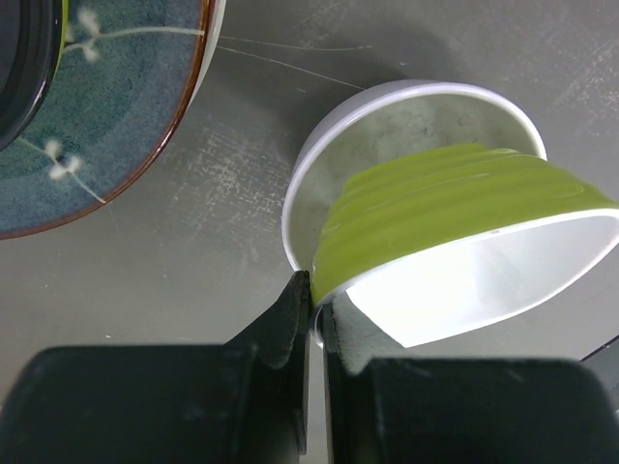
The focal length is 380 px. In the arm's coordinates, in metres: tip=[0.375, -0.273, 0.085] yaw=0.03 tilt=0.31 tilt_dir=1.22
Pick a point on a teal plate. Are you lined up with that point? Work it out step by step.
Teal plate: at (117, 101)
Spot straight below the gripper: (312, 258)
Error right in the image ≈ -0.067 m
Error up in the image ≈ 0.065 m
Image right, in the arm's axes = (cos(yaw), sin(yaw)) = (cos(0.03), sin(0.03)) = (1.000, 0.030)
Image up, in the arm's axes = (-sin(yaw), cos(yaw)) = (-0.030, 1.000)
Move = error right * image right + error up * image up = -0.067 * (1.000, 0.030) + 0.065 * (-0.030, 1.000) = (-0.069, 0.063) m
Goal = tip + move = (0.375, -0.273) + (-0.069, 0.063) = (0.306, -0.210) m
Length of the move = sqrt((-0.069)^2 + 0.063^2) = 0.093 m
Lined up (within 0.02 m)? 0.093 >= 0.02, so no
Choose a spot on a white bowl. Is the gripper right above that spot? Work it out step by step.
White bowl: at (394, 120)
Spot straight below the gripper: (312, 258)
Error right in the image ≈ 0.042 m
Error up in the image ≈ 0.046 m
Image right, in the arm's axes = (cos(yaw), sin(yaw)) = (cos(0.03), sin(0.03)) = (1.000, 0.030)
Image up, in the arm's axes = (-sin(yaw), cos(yaw)) = (-0.030, 1.000)
Move = error right * image right + error up * image up = 0.042 * (1.000, 0.030) + 0.046 * (-0.030, 1.000) = (0.041, 0.047) m
Goal = tip + move = (0.375, -0.273) + (0.041, 0.047) = (0.416, -0.226) m
Length of the move = sqrt(0.041^2 + 0.047^2) = 0.062 m
Lined up (within 0.02 m)? 0.062 >= 0.02, so no
